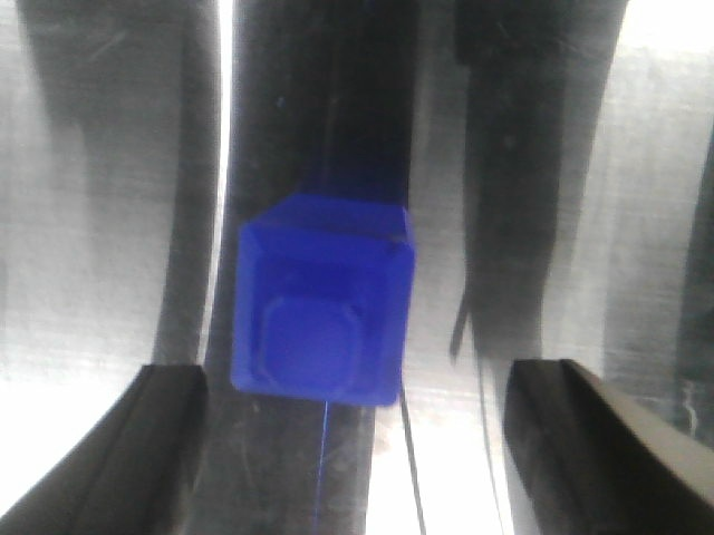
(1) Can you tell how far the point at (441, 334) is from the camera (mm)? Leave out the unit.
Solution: 204
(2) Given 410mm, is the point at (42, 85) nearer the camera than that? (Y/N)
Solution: Y
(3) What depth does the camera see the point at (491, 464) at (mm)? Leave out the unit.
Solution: 213
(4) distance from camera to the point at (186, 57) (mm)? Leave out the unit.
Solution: 189
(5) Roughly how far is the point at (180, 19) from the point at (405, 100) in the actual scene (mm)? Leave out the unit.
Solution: 80
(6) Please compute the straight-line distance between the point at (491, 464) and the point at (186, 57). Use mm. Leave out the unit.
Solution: 185
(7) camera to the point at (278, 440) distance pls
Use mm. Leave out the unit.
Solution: 214
